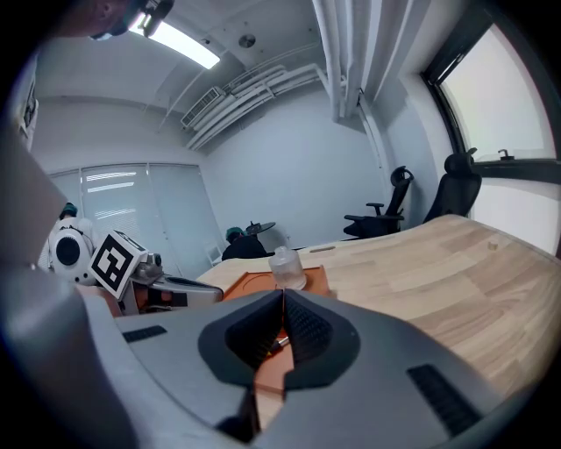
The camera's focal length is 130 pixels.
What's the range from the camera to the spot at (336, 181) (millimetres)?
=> 1852 mm
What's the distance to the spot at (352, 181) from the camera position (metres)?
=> 1.767 m
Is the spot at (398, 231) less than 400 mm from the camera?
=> No
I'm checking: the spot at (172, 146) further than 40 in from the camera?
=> Yes
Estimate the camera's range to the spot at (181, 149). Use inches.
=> 78.7 in
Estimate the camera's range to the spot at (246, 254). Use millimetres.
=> 1148 mm
